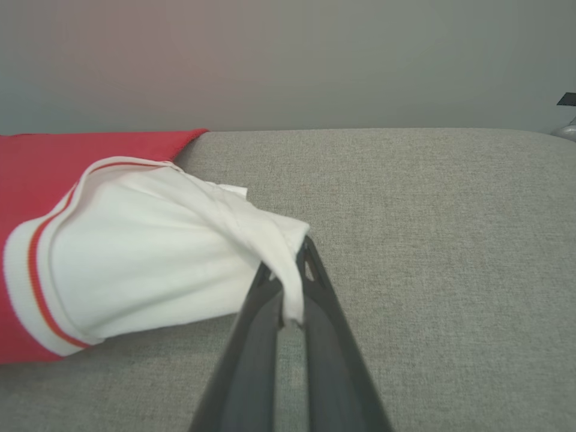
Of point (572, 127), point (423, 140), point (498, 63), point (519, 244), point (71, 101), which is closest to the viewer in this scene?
point (519, 244)

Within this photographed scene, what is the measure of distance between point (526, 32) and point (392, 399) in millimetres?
398

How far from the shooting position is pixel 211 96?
43.1 cm

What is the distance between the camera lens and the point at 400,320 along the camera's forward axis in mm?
170

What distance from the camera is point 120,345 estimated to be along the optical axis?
0.165 metres

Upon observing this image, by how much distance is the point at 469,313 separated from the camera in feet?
0.565

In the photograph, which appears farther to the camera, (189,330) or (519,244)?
(519,244)

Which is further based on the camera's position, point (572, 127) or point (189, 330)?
point (572, 127)

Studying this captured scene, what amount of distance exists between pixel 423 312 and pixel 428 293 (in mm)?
13

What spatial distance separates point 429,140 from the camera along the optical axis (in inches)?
10.28

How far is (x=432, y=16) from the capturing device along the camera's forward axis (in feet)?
1.027

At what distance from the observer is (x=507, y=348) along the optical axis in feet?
0.531

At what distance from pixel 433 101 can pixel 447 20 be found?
108mm

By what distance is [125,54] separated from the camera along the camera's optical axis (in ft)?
1.271

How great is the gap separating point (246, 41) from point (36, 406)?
1.282 ft

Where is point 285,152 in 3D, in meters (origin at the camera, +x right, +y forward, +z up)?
(-0.002, 0.255, 0.055)

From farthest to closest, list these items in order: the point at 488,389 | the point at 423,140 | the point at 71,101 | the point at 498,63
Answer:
the point at 71,101 → the point at 498,63 → the point at 423,140 → the point at 488,389

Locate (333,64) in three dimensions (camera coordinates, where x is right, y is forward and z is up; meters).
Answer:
(0.058, 0.372, 0.193)

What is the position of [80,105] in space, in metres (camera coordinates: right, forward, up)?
(-0.343, 0.469, 0.184)

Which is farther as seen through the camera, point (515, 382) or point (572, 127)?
point (572, 127)

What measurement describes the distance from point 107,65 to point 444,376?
517mm

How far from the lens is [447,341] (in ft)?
0.539

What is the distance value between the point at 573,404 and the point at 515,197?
136mm
